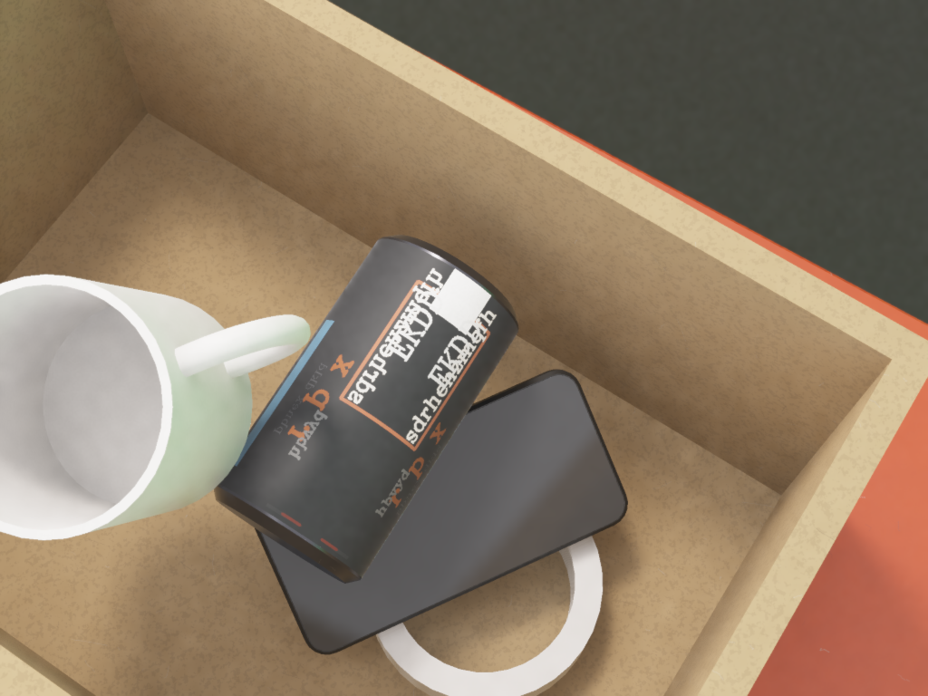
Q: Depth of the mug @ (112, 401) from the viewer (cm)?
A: 51.3
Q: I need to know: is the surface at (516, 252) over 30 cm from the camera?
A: yes
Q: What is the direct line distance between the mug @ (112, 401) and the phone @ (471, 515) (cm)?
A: 15.1
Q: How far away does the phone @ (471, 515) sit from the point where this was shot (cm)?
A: 56.7
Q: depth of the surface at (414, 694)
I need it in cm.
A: 58.5
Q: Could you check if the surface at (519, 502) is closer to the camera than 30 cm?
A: no
